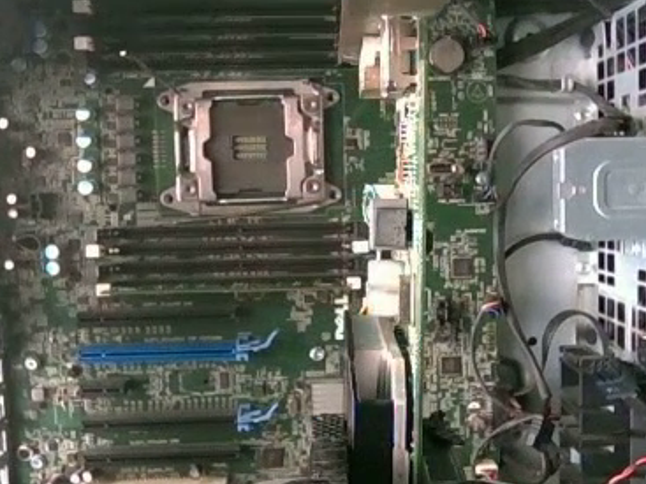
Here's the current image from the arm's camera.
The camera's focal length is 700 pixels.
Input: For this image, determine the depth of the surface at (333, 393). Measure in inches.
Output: ~16.1in
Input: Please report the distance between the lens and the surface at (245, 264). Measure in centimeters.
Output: ~40.0cm
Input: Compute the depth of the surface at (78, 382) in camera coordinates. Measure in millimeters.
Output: ~408mm
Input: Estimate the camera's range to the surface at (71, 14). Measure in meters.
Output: ~0.386m
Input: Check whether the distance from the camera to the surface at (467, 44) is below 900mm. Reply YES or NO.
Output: YES
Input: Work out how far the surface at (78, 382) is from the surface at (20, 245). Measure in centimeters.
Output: ~8.6cm
